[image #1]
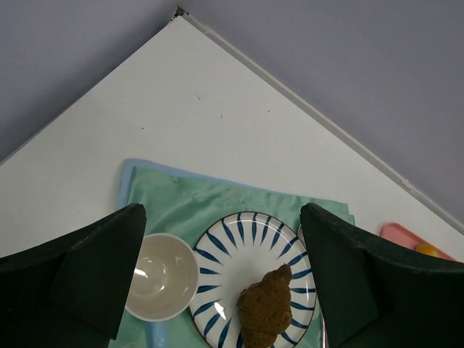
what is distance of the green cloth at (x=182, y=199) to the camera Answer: Its depth is about 15.9 inches.
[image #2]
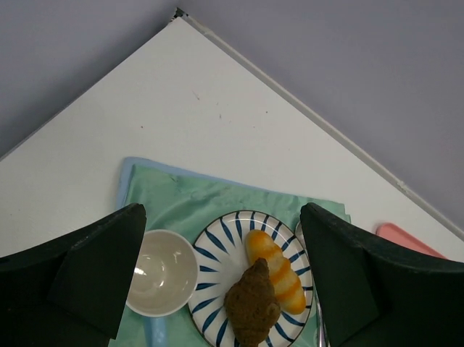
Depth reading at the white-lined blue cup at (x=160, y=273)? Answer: Around 13.2 inches.
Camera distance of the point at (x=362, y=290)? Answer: I'd say 3.2 inches.
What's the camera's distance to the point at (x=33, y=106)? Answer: The depth is 15.4 inches.
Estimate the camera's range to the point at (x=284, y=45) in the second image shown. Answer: Around 21.3 inches.
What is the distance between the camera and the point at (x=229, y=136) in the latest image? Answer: About 19.3 inches from the camera.
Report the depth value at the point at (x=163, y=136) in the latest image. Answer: 17.3 inches, roughly.
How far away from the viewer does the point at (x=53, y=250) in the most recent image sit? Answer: Its depth is about 3.3 inches.
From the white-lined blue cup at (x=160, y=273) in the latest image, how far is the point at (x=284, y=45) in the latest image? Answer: They're about 18.1 inches apart.
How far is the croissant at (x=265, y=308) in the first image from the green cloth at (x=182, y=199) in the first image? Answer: Around 7.1 inches.
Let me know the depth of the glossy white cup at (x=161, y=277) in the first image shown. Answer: Roughly 13.3 inches from the viewpoint.
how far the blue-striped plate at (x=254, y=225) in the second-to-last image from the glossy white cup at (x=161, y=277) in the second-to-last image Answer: Roughly 6.2 inches in a straight line.
